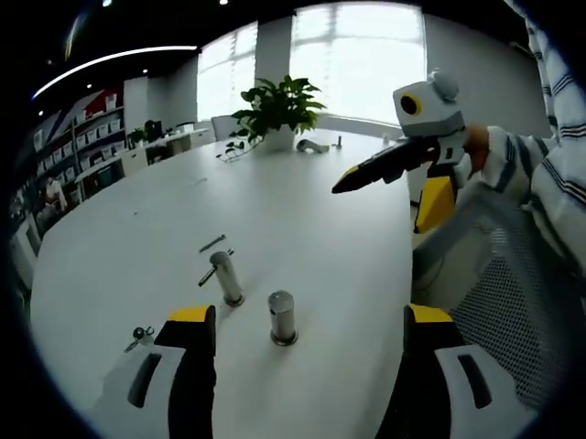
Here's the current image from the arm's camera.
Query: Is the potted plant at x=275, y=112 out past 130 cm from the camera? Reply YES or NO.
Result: NO.
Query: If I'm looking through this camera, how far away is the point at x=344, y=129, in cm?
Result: Looks like 219.7 cm.
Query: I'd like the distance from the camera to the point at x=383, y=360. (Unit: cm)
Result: The depth is 14.5 cm.
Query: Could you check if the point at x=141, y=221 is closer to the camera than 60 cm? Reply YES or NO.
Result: YES.
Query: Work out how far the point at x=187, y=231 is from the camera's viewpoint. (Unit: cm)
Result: 30.6 cm, roughly.
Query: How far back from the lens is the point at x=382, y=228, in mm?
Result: It's about 344 mm away.
